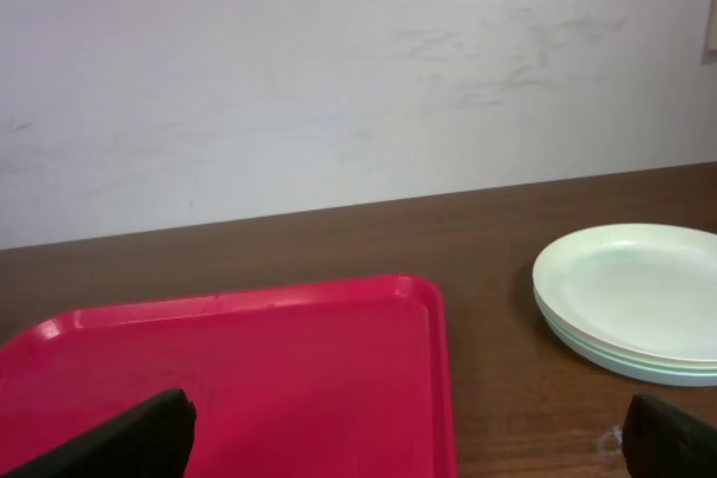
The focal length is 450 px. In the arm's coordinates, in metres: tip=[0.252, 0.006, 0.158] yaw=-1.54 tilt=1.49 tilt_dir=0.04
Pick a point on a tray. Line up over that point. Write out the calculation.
Tray: pixel (306, 363)
Spot straight below the gripper: below the picture
Offset right in the picture ≈ -0.106 m
Offset up in the picture ≈ 0.202 m
Picture right, in the arm's axes = (cos(yaw), sin(yaw)) = (cos(-1.54), sin(-1.54)) = (0.031, -1.000)
Picture up, in the arm's axes = (-sin(yaw), cos(yaw)) = (1.000, 0.031)
Move = offset right * picture right + offset up * picture up = -0.106 * (0.031, -1.000) + 0.202 * (1.000, 0.031) = (0.199, 0.112) m
Goal = tip + move = (0.252, 0.006) + (0.199, 0.112) = (0.451, 0.118) m
Length of the move = sqrt(0.199^2 + 0.112^2) = 0.228 m
Lined up already (within 0.02 m)? 0.228 >= 0.02, so no
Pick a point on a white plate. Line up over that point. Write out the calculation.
White plate: pixel (664, 292)
Spot straight below the gripper: below the picture
Offset right in the picture ≈ 0.187 m
Offset up in the picture ≈ 0.236 m
Picture right, in the arm's axes = (cos(yaw), sin(yaw)) = (cos(-1.54), sin(-1.54)) = (0.031, -1.000)
Picture up, in the arm's axes = (-sin(yaw), cos(yaw)) = (1.000, 0.031)
Move = offset right * picture right + offset up * picture up = 0.187 * (0.031, -1.000) + 0.236 * (1.000, 0.031) = (0.242, -0.180) m
Goal = tip + move = (0.252, 0.006) + (0.242, -0.180) = (0.494, -0.174) m
Length of the move = sqrt(0.242^2 + (-0.180)^2) = 0.302 m
Lined up already (within 0.02 m)? 0.302 >= 0.02, so no
